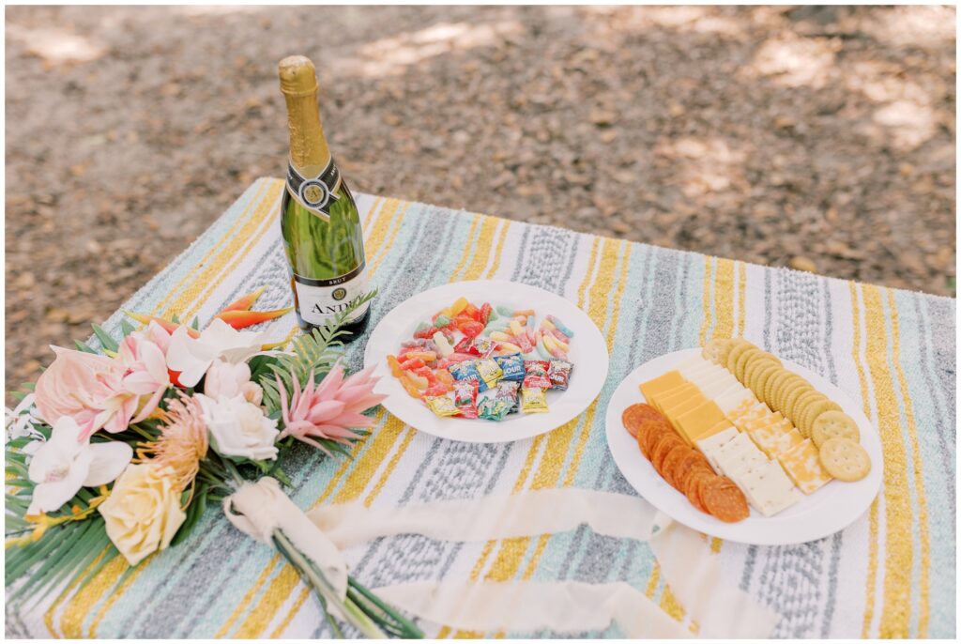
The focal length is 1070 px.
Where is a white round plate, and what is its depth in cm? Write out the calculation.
Pixel: (755, 527)
Edges: (607, 437), (869, 504)
Apparent size = √((869 - 607)² + (504 - 437)²) = 270 px
True size ≈ 24.1 cm
Depth = focal length × true size / apparent size = 1070 × 24.1 / 270 = 95.5 cm
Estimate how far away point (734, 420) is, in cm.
99.7
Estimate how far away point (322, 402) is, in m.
0.969
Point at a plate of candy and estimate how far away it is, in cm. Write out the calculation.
Pixel: (487, 360)
Edges: (364, 360), (606, 362)
Apparent size = √((606 - 364)² + (362 - 360)²) = 242 px
True size ≈ 24.8 cm
Depth = focal length × true size / apparent size = 1070 × 24.8 / 242 = 109.7 cm
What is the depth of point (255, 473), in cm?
99.6
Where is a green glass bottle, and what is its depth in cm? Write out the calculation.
Pixel: (319, 213)
Edges: (294, 55), (344, 340)
Apparent size = √((344 - 294)² + (340 - 55)²) = 289 px
True size ≈ 29.7 cm
Depth = focal length × true size / apparent size = 1070 × 29.7 / 289 = 110.0 cm
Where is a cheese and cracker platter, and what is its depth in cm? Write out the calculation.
Pixel: (745, 444)
Edges: (608, 406), (879, 484)
Apparent size = √((879 - 608)² + (484 - 406)²) = 282 px
True size ≈ 25.9 cm
Depth = focal length × true size / apparent size = 1070 × 25.9 / 282 = 98.3 cm
